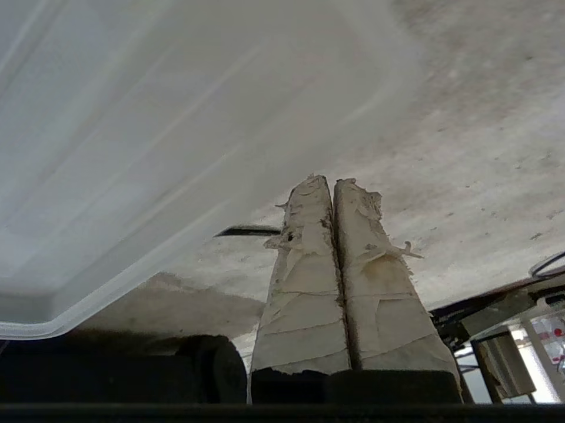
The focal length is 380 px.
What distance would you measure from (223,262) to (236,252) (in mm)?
25

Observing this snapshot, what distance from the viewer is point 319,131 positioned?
0.26 m

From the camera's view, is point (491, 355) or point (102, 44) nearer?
point (102, 44)

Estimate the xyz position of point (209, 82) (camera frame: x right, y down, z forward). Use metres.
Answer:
(-0.039, -0.070, 0.205)

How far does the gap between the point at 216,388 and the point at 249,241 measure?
0.33 meters

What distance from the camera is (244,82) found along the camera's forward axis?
210 mm

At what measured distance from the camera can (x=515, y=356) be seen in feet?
5.55

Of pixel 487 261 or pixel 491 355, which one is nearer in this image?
pixel 487 261

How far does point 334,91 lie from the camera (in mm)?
230

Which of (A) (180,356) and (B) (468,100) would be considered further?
(A) (180,356)

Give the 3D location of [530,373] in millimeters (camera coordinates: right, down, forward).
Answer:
(1179, 774, 1725)

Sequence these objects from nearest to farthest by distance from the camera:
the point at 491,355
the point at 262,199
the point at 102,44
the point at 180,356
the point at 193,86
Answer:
the point at 102,44
the point at 193,86
the point at 262,199
the point at 180,356
the point at 491,355

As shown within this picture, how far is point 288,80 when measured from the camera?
21.4cm

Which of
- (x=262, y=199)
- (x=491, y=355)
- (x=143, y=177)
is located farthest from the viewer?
(x=491, y=355)

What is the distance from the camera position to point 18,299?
14.50 inches

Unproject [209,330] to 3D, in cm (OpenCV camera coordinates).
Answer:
(-11.9, 19.6, 62.1)

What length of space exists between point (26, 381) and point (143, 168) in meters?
0.30

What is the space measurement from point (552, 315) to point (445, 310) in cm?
103.5

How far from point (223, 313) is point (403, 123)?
0.40 metres

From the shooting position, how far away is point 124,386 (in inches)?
18.73

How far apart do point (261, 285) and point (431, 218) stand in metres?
0.23

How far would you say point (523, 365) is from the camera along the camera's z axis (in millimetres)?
1692

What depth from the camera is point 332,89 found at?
0.23m
